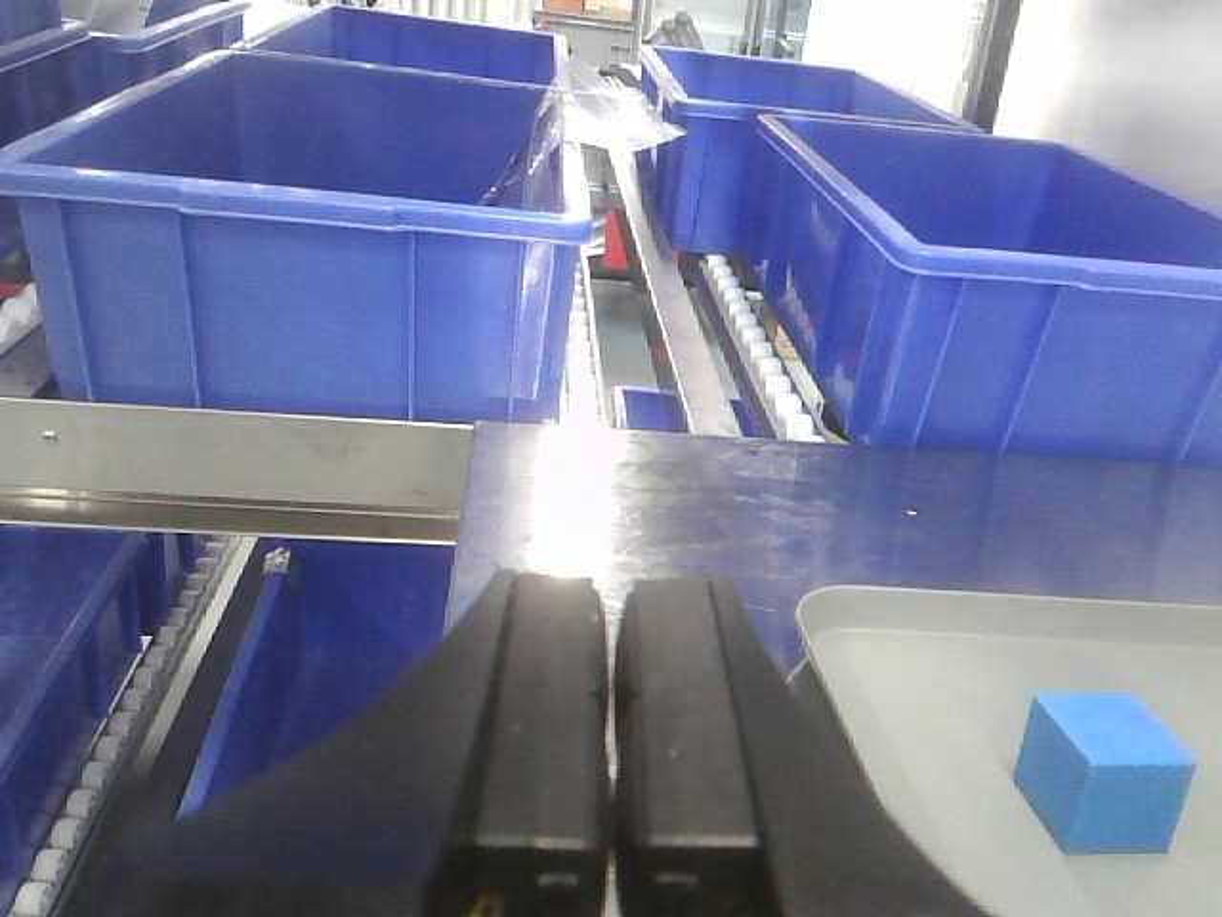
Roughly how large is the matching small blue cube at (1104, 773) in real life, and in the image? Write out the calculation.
True size ≈ 5.1 cm
Edge pixels: (1104, 692), (1104, 853)
Apparent size = 853 − 692 = 161 px
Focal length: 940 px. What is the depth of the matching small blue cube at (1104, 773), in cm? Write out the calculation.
Distance from the camera = focal length × true size / apparent size = 940 × 5.1 / 161 = 29.8 cm
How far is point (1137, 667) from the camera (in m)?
0.40
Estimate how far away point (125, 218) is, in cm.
55.5
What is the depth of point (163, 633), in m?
1.31
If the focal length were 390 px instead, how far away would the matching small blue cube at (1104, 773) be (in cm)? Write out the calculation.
Distance from the camera = focal length × true size / apparent size = 390 × 5.1 / 161 = 12.4 cm
